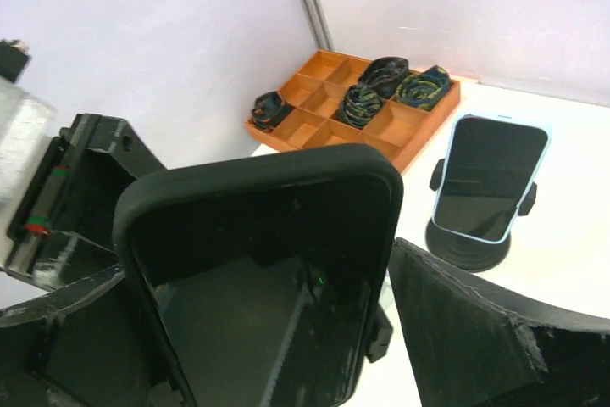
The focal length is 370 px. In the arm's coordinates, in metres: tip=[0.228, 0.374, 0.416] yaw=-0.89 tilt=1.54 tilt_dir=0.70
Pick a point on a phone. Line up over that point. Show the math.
Phone: pixel (498, 143)
Spot straight below the gripper: (397, 401)
Gap right in the image: about 0.141 m
Gap up in the image: about 0.152 m
Image right, in the arm's axes = (cos(yaw), sin(yaw)) = (cos(-0.89), sin(-0.89)) = (0.629, -0.777)
Image up, in the arm's axes = (-sin(yaw), cos(yaw)) = (0.777, 0.629)
Move = gap right * image right + gap up * image up = 0.141 * (0.629, -0.777) + 0.152 * (0.777, 0.629) = (0.207, -0.014) m
Goal = tip + move = (0.228, 0.374) + (0.207, -0.014) = (0.435, 0.360) m
Length of the move = sqrt(0.207^2 + (-0.014)^2) = 0.207 m
Lined up before moving (within 0.02 m)? 0.207 >= 0.02, so no
